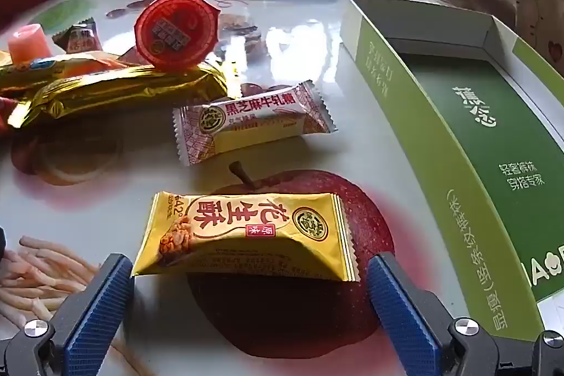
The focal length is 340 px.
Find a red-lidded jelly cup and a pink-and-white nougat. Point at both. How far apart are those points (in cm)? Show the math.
Red-lidded jelly cup: pixel (176, 30), depth: about 16.9 cm
Pink-and-white nougat: pixel (252, 122), depth: about 15.1 cm
Difference in the image plane: about 6.7 cm
Depth difference = 16.9 - 15.1 = 1.8 cm
Straight-line distance = sqrt(difference in the image plane^2 + depth difference^2) = sqrt(6.7^2 + 1.8^2) = 6.9 cm
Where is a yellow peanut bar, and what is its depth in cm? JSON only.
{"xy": [247, 238], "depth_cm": 10.7}
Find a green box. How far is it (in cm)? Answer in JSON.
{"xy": [519, 177], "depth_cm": 14.3}
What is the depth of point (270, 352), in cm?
10.0
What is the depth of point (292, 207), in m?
0.120
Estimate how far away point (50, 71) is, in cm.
17.9
